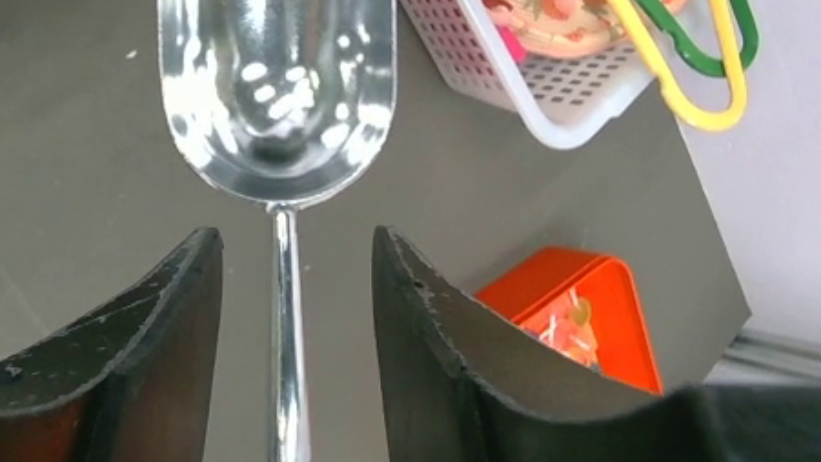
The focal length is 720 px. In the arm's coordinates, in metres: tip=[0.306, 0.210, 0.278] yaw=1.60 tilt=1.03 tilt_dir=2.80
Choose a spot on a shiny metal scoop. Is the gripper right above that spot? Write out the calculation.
Shiny metal scoop: at (275, 75)
Going straight down, the gripper lands at: (42, 208)
Gap right in the picture ~ 0.009 m
Gap up in the picture ~ 0.040 m
Picture right, in the arm's axes = (cos(yaw), sin(yaw)) = (cos(1.60), sin(1.60)) = (-0.029, 1.000)
Picture up, in the arm's axes = (-sin(yaw), cos(yaw)) = (-1.000, -0.029)
Move = gap right * picture right + gap up * picture up = 0.009 * (-0.029, 1.000) + 0.040 * (-1.000, -0.029) = (-0.040, 0.008) m
New position = tip + move = (0.306, 0.210) + (-0.040, 0.008) = (0.266, 0.218) m
Length of the move = sqrt((-0.040)**2 + 0.008**2) = 0.041 m
Lined up (within 0.02 m)? 0.041 >= 0.02, so no
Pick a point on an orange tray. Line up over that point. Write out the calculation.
Orange tray: at (523, 293)
Going straight down, the gripper lands at: (42, 208)
Gap right in the picture ~ 0.313 m
Gap up in the picture ~ -0.062 m
Picture right, in the arm's axes = (cos(yaw), sin(yaw)) = (cos(1.60), sin(1.60)) = (-0.029, 1.000)
Picture up, in the arm's axes = (-sin(yaw), cos(yaw)) = (-1.000, -0.029)
Move = gap right * picture right + gap up * picture up = 0.313 * (-0.029, 1.000) + (-0.062) * (-1.000, -0.029) = (0.053, 0.315) m
New position = tip + move = (0.306, 0.210) + (0.053, 0.315) = (0.359, 0.525) m
Length of the move = sqrt(0.053**2 + 0.315**2) = 0.319 m
Lined up before the move (within 0.02 m)? 0.319 >= 0.02, so no
